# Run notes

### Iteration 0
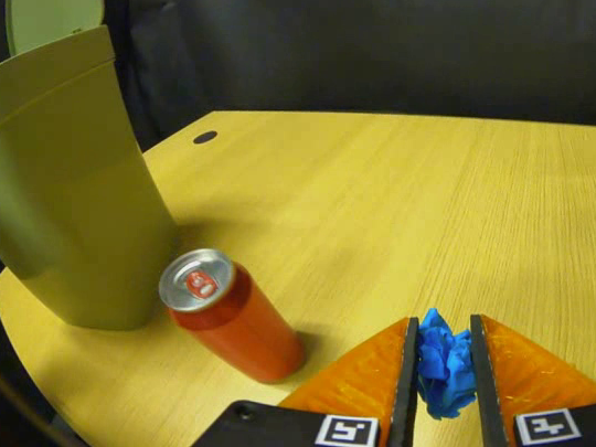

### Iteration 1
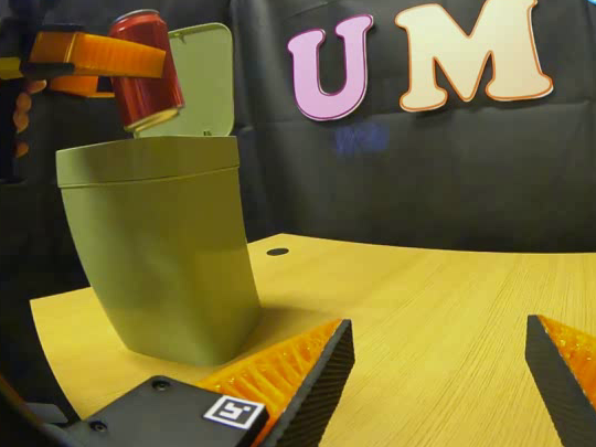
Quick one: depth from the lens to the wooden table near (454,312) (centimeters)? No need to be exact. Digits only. 44
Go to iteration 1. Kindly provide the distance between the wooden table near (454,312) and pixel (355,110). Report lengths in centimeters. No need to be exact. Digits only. 66
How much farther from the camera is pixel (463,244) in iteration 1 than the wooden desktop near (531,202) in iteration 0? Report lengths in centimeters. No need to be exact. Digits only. 46
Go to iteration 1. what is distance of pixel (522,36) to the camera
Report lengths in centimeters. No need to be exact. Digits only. 58
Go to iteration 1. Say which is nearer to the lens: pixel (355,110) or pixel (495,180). pixel (495,180)
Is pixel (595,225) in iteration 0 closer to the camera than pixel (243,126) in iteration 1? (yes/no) yes
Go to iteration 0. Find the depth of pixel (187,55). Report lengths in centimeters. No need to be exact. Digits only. 92
